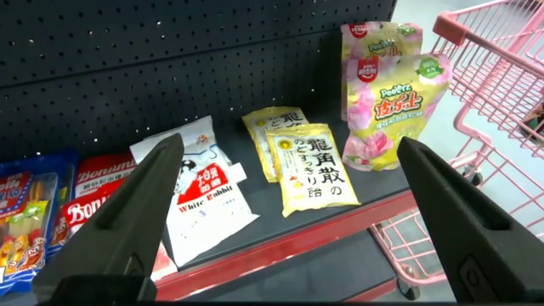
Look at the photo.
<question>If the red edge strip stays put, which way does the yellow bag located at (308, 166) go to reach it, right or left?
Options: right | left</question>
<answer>left</answer>
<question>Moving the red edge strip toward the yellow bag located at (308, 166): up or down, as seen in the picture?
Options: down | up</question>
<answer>up</answer>
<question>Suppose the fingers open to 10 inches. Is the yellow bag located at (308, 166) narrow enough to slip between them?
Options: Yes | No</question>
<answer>Yes</answer>
